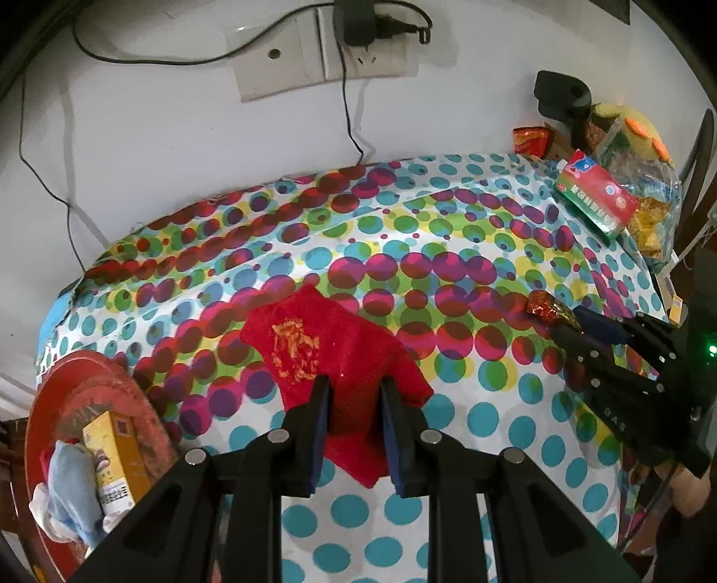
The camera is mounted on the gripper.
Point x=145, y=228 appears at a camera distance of 23 centimetres.
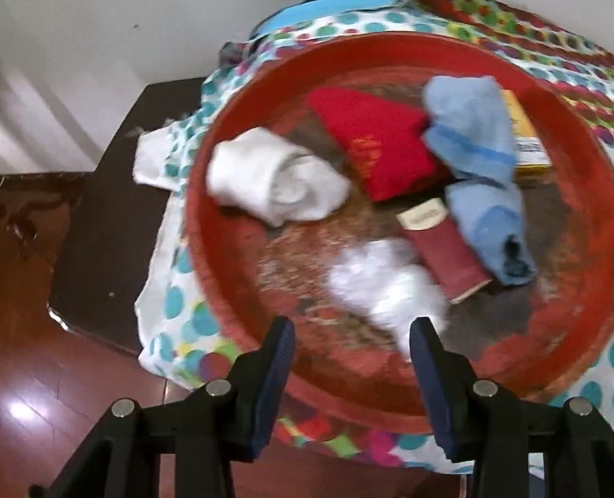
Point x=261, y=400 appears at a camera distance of 8 centimetres.
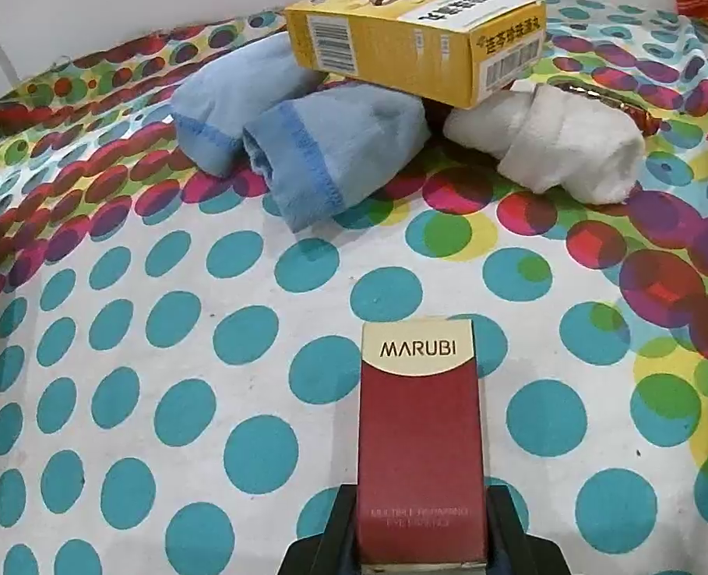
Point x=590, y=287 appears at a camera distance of 15 centimetres.
